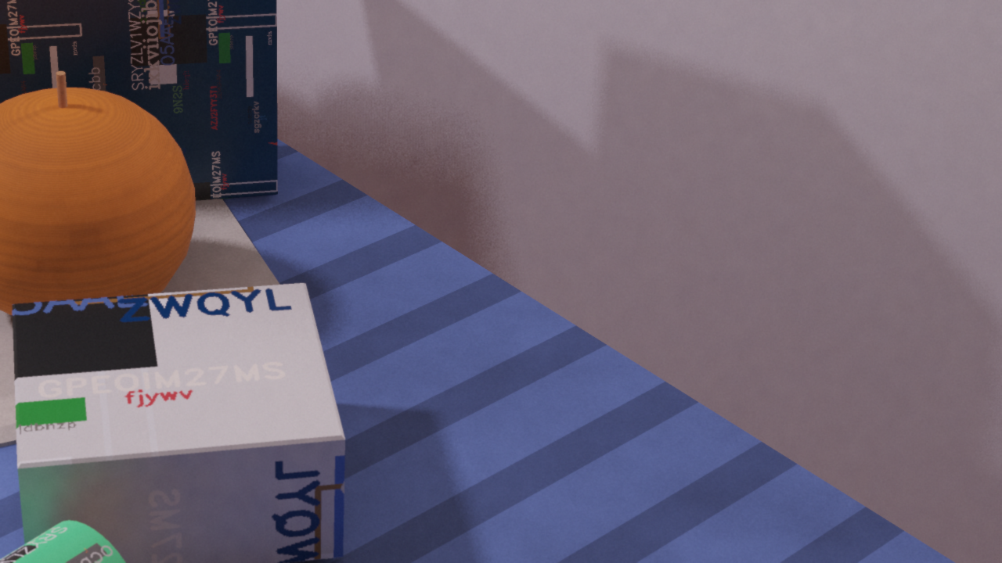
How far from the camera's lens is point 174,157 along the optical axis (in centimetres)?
56.6

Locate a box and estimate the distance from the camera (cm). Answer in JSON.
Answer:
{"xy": [181, 424], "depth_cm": 48.3}

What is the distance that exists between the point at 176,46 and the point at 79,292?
0.324ft

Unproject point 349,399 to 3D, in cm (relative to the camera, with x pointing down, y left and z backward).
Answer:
(3.3, 4.2, -56.2)

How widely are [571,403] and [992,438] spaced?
0.380 m

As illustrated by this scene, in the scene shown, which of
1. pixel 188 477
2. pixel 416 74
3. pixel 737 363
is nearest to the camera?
pixel 188 477

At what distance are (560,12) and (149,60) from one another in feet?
1.370

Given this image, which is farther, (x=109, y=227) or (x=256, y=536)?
(x=109, y=227)

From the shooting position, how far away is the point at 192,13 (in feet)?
1.997

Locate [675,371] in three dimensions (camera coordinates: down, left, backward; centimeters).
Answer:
(4.6, -8.9, -103.2)

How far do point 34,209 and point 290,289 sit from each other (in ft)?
0.239

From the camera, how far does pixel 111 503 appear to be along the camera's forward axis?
0.479m

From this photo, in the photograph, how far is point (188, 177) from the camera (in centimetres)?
57.3

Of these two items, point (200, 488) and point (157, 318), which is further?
point (157, 318)

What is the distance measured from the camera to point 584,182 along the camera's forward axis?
1.034 meters

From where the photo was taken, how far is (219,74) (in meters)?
0.622

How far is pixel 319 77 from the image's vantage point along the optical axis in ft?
3.858

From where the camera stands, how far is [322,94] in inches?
46.46
